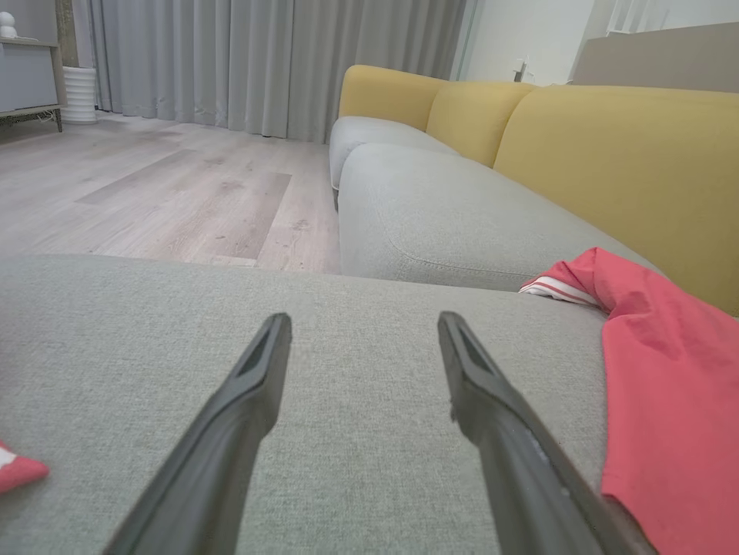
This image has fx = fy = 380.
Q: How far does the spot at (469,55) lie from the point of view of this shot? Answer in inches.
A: around 116 inches
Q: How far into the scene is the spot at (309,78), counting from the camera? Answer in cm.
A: around 330 centimetres
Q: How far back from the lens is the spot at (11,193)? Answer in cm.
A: around 133 centimetres
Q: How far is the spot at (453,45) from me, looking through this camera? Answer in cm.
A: around 331 centimetres
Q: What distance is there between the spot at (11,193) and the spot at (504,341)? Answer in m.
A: around 1.80 metres
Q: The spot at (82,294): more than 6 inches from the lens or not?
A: yes
